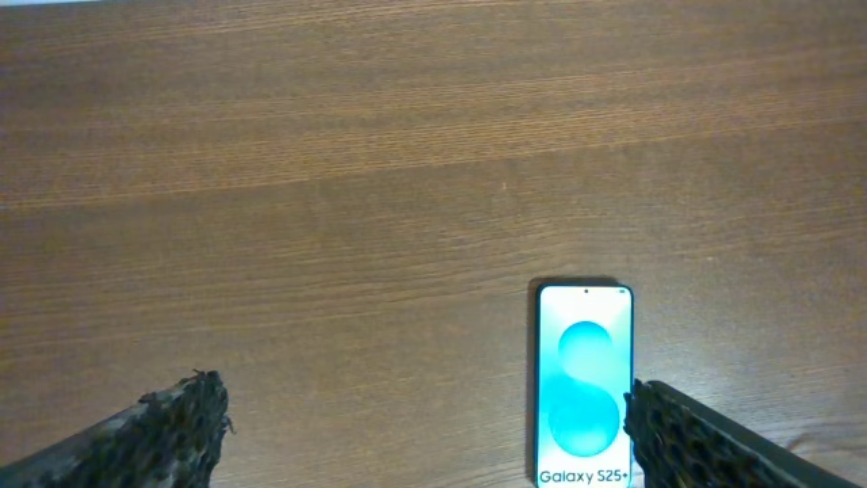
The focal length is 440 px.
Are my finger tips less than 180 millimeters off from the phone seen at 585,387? No
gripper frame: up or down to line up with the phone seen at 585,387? Down
